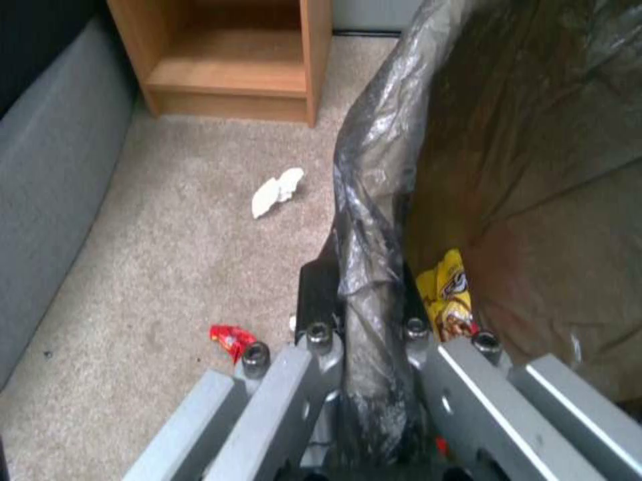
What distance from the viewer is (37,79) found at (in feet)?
1.580

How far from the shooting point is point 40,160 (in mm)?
462

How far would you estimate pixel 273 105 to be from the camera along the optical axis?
76.7 centimetres

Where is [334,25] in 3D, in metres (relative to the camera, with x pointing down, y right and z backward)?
(-0.478, 0.041, -0.952)

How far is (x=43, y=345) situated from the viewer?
0.516 metres

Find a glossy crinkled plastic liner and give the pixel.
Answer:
[375,200]

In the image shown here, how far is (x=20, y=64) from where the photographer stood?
1.477 feet

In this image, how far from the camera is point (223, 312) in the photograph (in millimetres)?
552

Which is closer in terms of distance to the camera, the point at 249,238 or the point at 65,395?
the point at 65,395

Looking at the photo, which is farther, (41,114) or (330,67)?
(330,67)

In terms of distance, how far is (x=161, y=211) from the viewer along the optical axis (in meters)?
0.668

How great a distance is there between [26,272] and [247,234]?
328 millimetres

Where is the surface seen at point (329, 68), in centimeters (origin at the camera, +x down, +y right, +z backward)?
(-35.5, 2.5, -88.3)

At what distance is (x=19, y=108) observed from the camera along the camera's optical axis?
0.439 meters

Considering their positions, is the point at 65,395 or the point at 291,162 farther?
the point at 291,162

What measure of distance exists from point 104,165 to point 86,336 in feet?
0.882

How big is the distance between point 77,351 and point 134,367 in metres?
0.099

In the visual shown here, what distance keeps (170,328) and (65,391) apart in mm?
155
